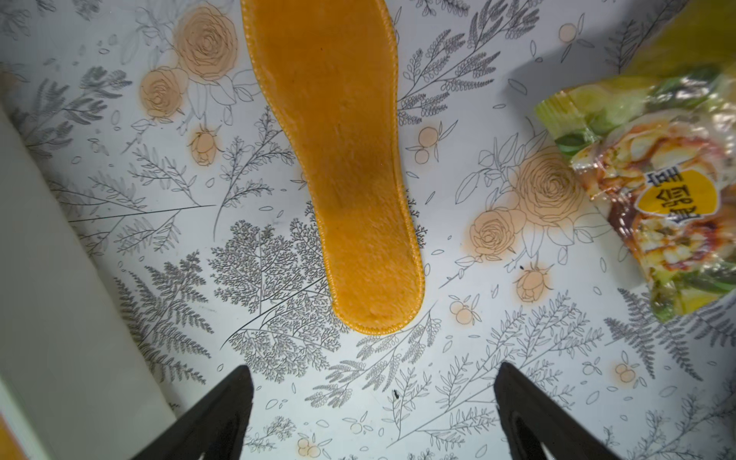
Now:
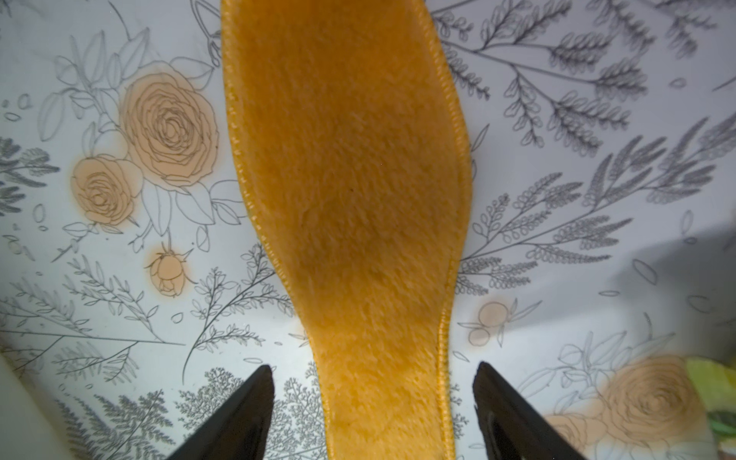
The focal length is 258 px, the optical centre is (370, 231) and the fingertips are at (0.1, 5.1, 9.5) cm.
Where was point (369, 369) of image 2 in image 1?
[346, 175]
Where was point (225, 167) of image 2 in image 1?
[242, 62]
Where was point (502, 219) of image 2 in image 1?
[421, 66]
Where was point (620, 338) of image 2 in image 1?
[515, 138]
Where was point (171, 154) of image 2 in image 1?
[207, 59]
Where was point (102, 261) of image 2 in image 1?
[157, 146]
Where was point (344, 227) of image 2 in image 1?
[320, 75]
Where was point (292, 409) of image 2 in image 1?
[297, 247]
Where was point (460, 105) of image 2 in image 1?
out of view
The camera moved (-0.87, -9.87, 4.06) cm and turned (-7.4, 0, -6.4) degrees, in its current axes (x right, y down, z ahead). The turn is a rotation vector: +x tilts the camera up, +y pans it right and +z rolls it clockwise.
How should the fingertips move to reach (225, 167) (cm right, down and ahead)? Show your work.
Same point in image 1: (242, 62)
Lens distortion: small, but non-square pixels can throw off triangulation
Depth: about 9.9 cm
Right of the camera: about -5.6 cm
Down from the camera: about -2.3 cm
From the fingertips = (right, down, depth) - fingertips = (-5.6, -2.3, 9.9) - (0.1, 5.1, 9.5) = (-5.7, -7.4, 0.4) cm
Would closing now pinch that exact spot? no
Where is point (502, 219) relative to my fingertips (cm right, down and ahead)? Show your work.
Same point in image 1: (421, 66)
Lens distortion: small, but non-square pixels can throw off triangulation
Depth: about 9.5 cm
Right of the camera = (x - centre x) * depth / focal length = (502 - 370) * 9.5 / 258 = 4.9 cm
Down from the camera = (y - centre y) * depth / focal length = (219 - 231) * 9.5 / 258 = -0.4 cm
From the fingertips = (right, down, depth) - fingertips = (4.9, -0.4, 9.5) - (0.1, 5.1, 9.5) = (4.8, -5.5, 0.0) cm
Would closing now pinch that exact spot? no
